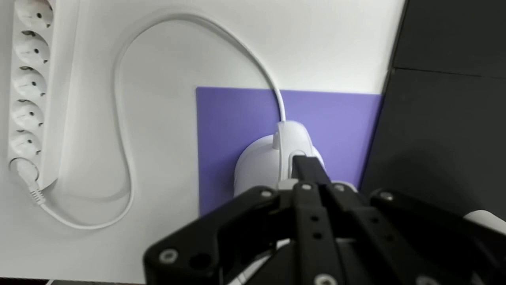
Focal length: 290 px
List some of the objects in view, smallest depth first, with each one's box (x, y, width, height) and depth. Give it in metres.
1. white power strip: [8, 0, 71, 189]; 0.327 m
2. white power cord: [17, 12, 269, 218]; 0.386 m
3. purple mat: [196, 87, 185, 128]; 0.410 m

